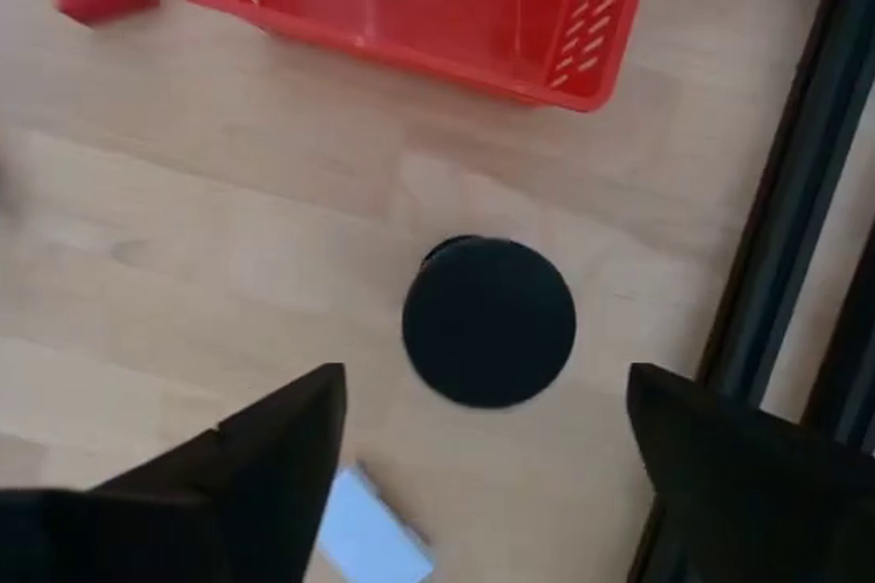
[request] I'm trying to aim at the basket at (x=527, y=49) — tell me the sideways and up/down shift. Use a full sentence.
[reply] Depth aside, aligning with the basket needs a move of 2.9cm to the right and 7.6cm up.
[request] Guess how far the basket is from the lens. Use a full sentence.
[reply] From the lens, the basket is about 22.3cm away.
